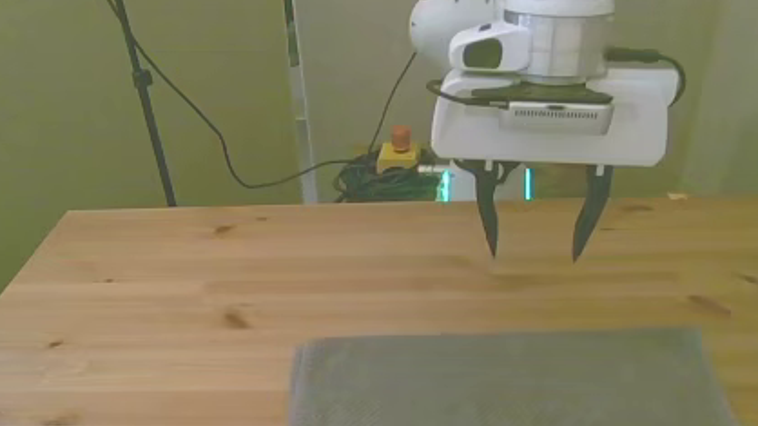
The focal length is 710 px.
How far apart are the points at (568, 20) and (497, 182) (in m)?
0.154
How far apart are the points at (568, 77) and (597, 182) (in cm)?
10.9
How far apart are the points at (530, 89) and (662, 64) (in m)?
0.111
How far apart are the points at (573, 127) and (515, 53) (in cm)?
8.5
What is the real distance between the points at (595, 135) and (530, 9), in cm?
12.1
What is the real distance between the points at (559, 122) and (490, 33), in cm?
9.3
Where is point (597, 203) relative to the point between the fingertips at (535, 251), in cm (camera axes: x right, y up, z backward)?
4.6, 4.2, 4.0
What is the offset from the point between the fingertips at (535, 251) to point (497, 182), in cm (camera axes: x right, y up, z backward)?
-4.2, 6.1, 3.6
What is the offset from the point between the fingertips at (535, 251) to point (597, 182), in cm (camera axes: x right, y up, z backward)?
4.3, 6.0, 4.9
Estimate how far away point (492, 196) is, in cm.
64.4
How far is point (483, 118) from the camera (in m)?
0.607
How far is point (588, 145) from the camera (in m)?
0.604
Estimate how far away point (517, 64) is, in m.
0.563
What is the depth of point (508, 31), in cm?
56.6
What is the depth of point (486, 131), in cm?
61.1
